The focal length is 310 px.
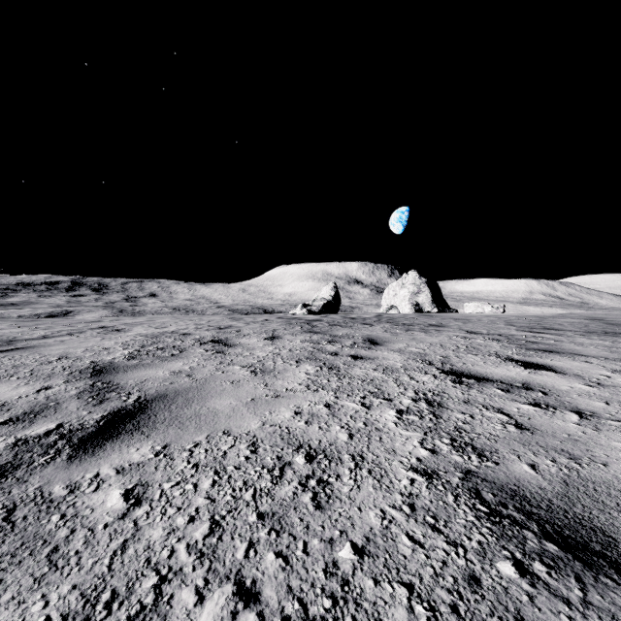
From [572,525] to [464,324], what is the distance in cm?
895

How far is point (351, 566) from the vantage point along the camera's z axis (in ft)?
3.34

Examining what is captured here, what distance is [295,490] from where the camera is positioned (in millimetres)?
1410

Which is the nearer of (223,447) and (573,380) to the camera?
(223,447)

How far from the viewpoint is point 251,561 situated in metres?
1.04

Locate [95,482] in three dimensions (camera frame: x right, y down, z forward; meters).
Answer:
(-1.02, 0.82, 1.48)

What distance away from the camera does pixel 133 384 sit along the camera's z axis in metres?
3.02

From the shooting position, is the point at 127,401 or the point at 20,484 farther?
the point at 127,401

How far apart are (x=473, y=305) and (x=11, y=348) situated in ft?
96.3

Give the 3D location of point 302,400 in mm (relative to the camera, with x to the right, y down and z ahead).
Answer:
(-68, 744, 2574)

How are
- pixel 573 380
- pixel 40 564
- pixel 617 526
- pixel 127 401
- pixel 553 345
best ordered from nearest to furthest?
1. pixel 40 564
2. pixel 617 526
3. pixel 127 401
4. pixel 573 380
5. pixel 553 345

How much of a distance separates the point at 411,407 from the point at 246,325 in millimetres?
6862

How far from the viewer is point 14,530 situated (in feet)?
3.87

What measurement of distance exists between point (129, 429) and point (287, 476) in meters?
1.21

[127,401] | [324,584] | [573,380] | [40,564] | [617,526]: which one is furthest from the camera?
[573,380]

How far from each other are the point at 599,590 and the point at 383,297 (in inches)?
1492

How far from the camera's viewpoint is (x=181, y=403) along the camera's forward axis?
254 cm

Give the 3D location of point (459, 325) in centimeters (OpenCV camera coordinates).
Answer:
(426, 43, 888)

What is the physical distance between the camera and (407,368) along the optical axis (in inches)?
140

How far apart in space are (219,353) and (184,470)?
3072mm

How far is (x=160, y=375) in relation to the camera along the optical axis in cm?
338

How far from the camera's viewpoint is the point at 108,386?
2951 mm

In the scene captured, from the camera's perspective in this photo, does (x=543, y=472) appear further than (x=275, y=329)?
No
